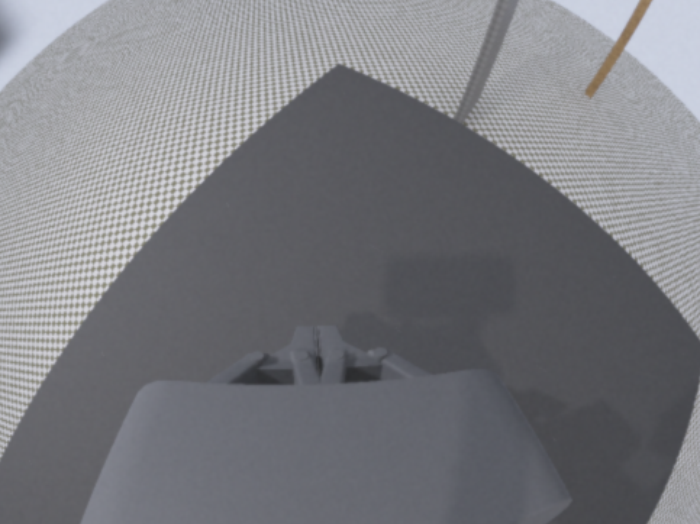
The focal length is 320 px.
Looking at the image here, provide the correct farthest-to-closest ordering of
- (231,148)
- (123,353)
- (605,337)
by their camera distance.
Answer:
(231,148), (605,337), (123,353)

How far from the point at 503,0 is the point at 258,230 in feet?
3.587

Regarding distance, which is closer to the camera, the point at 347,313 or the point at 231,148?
the point at 347,313

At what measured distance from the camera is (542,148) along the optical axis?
53.68 inches

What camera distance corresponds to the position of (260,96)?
53.82 inches

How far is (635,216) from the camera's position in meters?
1.282

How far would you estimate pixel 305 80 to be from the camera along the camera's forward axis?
4.650ft

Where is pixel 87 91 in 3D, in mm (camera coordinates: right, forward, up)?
(-1778, 1413, 1179)

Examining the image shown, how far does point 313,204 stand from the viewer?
0.788ft

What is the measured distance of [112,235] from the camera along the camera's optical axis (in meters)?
1.082

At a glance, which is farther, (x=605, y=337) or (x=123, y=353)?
(x=605, y=337)

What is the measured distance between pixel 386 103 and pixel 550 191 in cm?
18.2

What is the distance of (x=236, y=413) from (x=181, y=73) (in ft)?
6.649

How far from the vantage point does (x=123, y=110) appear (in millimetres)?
1334

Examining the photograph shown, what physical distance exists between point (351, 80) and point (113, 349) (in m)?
0.335

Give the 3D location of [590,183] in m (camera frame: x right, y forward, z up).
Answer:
(1.294, 1.320, 0.393)

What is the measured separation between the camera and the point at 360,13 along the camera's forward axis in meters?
1.707

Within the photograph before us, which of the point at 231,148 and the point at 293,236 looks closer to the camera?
the point at 293,236

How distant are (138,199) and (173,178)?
0.186 metres

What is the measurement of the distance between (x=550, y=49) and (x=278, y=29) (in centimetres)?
207.7

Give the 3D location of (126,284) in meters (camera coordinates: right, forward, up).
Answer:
(-0.177, 0.209, -0.020)

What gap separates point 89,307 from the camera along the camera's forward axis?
0.971 metres

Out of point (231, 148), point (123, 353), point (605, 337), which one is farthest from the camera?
point (231, 148)
